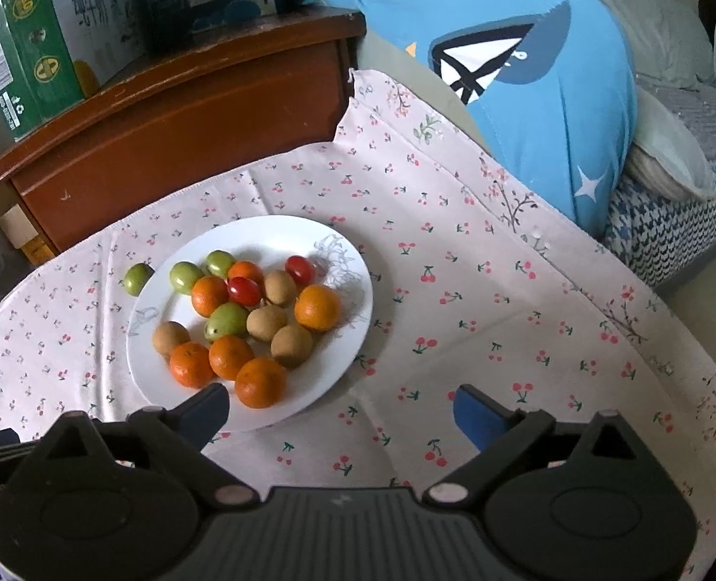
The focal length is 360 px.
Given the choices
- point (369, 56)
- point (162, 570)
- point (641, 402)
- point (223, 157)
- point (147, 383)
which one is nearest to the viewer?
point (162, 570)

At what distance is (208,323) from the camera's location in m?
0.245

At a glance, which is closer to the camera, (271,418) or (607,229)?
(271,418)

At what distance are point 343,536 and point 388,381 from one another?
0.190 m

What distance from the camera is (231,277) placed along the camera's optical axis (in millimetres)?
271

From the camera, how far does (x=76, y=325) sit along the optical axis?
0.944 feet

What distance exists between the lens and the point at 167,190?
1.297ft

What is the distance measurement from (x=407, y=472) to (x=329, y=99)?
40.2 cm

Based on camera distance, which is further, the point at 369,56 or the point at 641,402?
the point at 369,56

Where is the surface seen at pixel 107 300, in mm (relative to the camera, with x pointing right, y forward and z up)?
(-251, 304, -8)

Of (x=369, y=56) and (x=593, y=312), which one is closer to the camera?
(x=593, y=312)

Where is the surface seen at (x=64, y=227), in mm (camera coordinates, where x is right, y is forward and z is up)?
(-376, 351, 86)

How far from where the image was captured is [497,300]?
264 mm

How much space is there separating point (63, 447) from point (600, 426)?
0.128m

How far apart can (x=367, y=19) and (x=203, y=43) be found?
18.5cm

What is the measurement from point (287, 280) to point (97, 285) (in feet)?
0.771

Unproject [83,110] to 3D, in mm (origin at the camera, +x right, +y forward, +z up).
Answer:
(-280, 263, 192)

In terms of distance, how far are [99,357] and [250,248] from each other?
0.572 ft

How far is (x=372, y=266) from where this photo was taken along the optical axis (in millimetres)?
302

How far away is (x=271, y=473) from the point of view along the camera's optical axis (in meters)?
0.197

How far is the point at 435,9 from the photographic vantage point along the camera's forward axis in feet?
0.709

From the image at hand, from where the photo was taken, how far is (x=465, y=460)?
192 millimetres

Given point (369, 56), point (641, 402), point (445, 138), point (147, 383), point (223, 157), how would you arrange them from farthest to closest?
point (223, 157)
point (369, 56)
point (445, 138)
point (147, 383)
point (641, 402)
